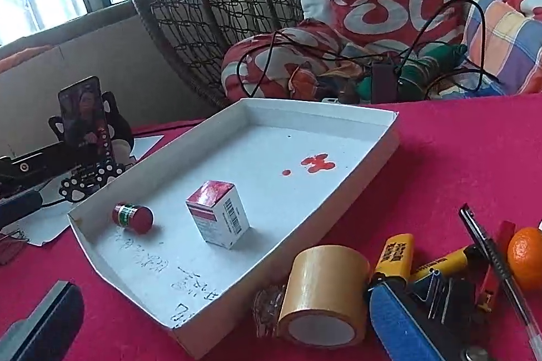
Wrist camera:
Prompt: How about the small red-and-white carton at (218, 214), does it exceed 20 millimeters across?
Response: Yes.

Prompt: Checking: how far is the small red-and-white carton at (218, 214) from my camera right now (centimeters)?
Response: 27.6

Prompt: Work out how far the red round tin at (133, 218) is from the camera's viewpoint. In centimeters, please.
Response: 35.2

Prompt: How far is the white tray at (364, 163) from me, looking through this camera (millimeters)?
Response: 279

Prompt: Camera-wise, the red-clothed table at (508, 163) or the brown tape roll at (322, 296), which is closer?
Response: brown tape roll

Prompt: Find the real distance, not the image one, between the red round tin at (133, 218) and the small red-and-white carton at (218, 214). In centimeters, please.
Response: 11.9

